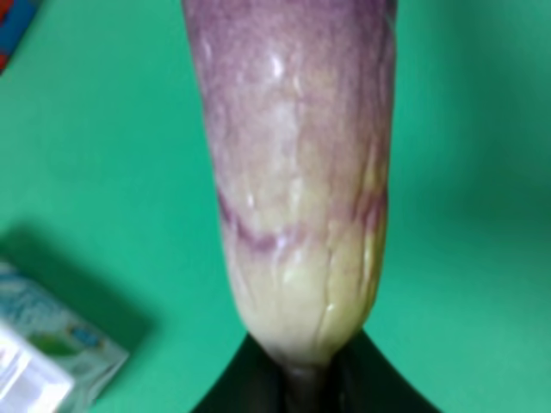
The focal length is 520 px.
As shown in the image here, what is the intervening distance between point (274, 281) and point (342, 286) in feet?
0.035

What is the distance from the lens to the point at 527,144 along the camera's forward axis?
10.90 inches

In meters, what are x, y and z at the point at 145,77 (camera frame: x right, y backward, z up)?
(-0.074, -0.300, 0.072)

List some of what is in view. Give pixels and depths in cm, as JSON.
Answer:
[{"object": "carton", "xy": [42, 357], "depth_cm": 23.5}]

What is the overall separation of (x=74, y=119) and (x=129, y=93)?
0.114 feet

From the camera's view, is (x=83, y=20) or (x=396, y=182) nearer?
(x=396, y=182)

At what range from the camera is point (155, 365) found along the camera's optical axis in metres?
0.284

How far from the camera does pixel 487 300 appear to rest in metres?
0.271

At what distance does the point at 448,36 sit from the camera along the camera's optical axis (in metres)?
0.286

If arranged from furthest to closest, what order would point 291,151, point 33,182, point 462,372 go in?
point 33,182 → point 462,372 → point 291,151

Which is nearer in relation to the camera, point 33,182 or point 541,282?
point 541,282

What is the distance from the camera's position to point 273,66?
0.078 metres

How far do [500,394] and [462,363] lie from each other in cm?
2.3

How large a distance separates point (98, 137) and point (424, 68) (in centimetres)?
18.5

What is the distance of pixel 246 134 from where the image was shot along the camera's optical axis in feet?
0.266

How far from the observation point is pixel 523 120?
10.95 inches

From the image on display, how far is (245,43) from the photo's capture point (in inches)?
3.10

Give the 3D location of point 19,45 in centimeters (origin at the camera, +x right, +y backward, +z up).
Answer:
(-14.9, -30.9, 9.3)
